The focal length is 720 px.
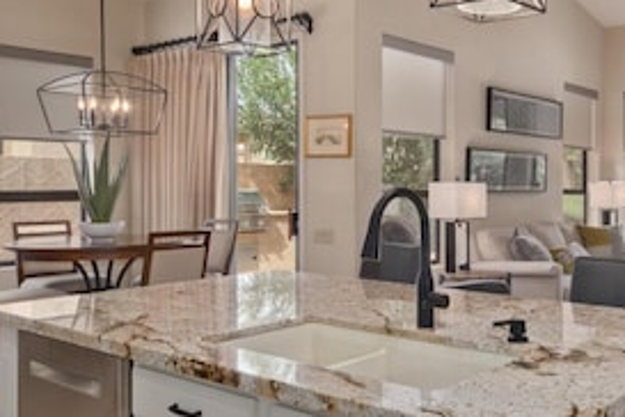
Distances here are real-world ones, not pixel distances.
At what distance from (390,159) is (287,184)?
811 mm

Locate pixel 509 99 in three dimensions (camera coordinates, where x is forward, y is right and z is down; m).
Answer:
(6.41, 1.81, -1.00)

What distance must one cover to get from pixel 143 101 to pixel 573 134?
171 inches

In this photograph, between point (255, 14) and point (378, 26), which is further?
point (378, 26)

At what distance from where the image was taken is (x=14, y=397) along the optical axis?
8.01ft

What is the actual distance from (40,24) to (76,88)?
0.54 metres

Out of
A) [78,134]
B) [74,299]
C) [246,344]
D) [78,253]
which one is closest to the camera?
[246,344]

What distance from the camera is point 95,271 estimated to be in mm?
5142

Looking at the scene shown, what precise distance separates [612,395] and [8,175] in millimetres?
5540

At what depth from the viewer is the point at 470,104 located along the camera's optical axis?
605 centimetres

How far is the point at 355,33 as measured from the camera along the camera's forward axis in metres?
4.99

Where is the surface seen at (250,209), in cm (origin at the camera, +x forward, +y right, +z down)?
(597, -45, 1)

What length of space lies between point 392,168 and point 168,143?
1.96 m

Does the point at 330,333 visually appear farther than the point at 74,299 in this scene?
No

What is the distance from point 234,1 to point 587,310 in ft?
5.44

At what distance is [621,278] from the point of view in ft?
8.35

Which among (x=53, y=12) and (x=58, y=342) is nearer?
(x=58, y=342)

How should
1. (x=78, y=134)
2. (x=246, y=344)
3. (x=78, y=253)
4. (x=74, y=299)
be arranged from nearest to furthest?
1. (x=246, y=344)
2. (x=74, y=299)
3. (x=78, y=253)
4. (x=78, y=134)

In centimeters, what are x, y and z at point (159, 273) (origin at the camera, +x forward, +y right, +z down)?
(484, -92, 41)

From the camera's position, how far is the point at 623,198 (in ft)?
23.4

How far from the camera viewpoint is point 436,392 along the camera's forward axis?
4.57 feet

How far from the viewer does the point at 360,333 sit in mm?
2121

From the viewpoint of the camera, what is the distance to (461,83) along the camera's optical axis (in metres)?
5.95
